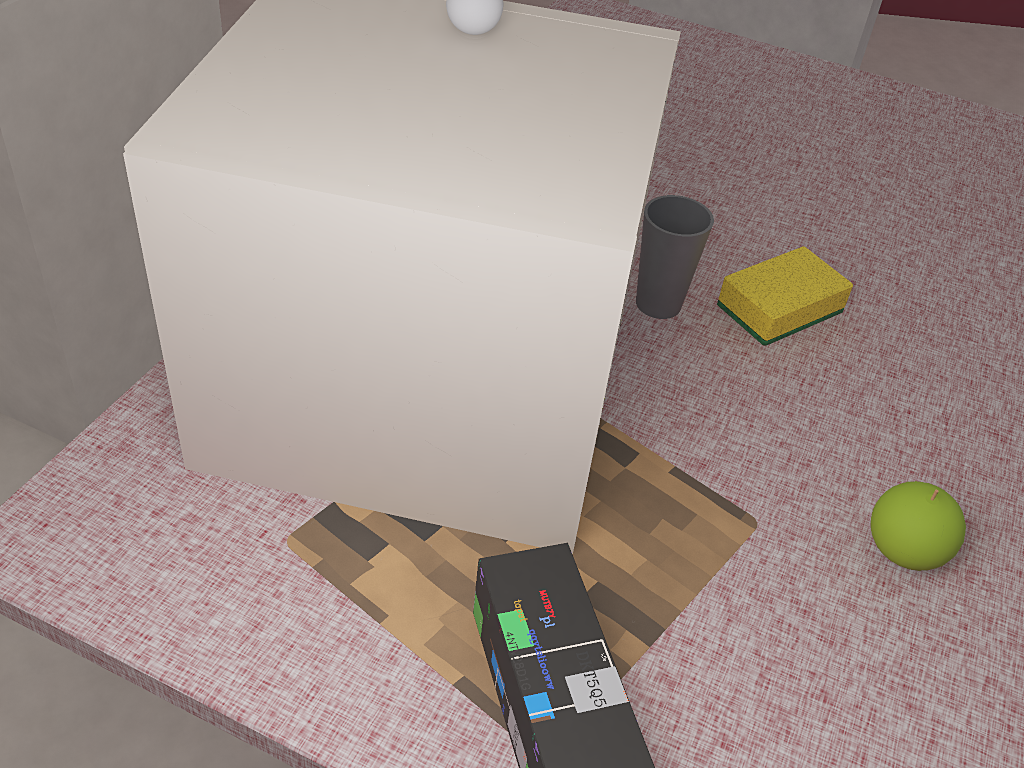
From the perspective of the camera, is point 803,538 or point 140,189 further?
point 803,538

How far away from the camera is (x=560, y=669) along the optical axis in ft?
2.25

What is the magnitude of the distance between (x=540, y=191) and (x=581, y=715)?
327mm

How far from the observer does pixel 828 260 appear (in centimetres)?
114.6

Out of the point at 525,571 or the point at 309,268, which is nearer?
the point at 309,268

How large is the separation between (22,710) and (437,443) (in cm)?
121.8

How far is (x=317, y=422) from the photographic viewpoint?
2.609ft

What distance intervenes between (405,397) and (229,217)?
0.17 m

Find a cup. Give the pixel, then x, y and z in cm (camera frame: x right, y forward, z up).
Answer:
(670, 253), at (14.6, 98.9, 12.0)

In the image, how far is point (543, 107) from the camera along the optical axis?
0.74 meters

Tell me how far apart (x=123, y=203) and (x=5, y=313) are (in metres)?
0.28

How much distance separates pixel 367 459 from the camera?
81.2cm

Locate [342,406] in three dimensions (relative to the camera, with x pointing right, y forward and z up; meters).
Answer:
(-0.123, 0.777, -0.016)

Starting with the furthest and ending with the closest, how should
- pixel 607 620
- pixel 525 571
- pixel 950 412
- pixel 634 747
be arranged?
pixel 950 412, pixel 607 620, pixel 525 571, pixel 634 747

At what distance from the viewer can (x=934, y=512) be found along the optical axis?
81.7 cm

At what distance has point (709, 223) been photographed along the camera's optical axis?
39.21 inches

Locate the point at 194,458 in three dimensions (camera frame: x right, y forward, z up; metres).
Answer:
(-0.253, 0.856, -0.059)

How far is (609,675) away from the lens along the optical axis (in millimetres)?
687
